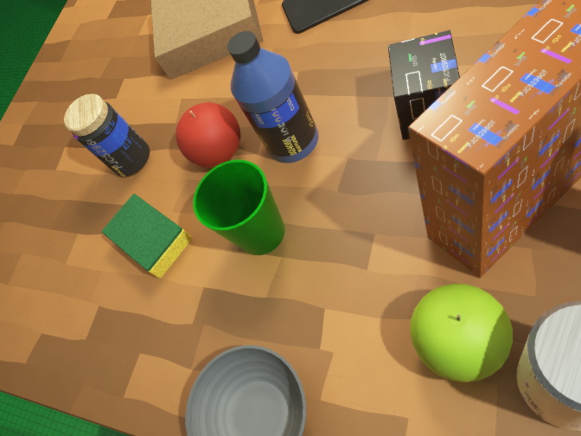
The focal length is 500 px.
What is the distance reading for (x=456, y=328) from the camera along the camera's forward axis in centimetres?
39.9

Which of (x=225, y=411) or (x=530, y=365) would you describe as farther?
(x=225, y=411)

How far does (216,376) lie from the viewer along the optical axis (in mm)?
495

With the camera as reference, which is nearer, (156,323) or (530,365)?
(530,365)

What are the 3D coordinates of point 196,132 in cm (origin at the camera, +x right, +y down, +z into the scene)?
(-11.2, -10.1, 59.0)

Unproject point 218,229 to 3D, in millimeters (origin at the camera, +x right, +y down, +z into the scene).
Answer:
(-71, 12, 488)

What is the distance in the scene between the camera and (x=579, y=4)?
1.178ft

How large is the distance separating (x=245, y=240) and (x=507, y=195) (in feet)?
0.83

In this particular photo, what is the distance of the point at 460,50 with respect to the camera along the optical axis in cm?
61.3

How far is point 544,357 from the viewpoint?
0.34 meters

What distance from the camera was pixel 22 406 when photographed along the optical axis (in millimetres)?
1292

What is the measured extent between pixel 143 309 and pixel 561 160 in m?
0.46

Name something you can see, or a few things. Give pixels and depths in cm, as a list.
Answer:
- box (421, 74): 51.8 cm
- cup (236, 202): 56.8 cm
- sponge (147, 235): 59.3 cm

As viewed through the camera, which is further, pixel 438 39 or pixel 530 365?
pixel 438 39

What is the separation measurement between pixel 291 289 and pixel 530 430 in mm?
249

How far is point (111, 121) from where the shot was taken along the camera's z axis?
0.62 m

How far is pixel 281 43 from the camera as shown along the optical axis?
0.72 meters

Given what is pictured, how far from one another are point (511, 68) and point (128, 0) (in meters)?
0.76
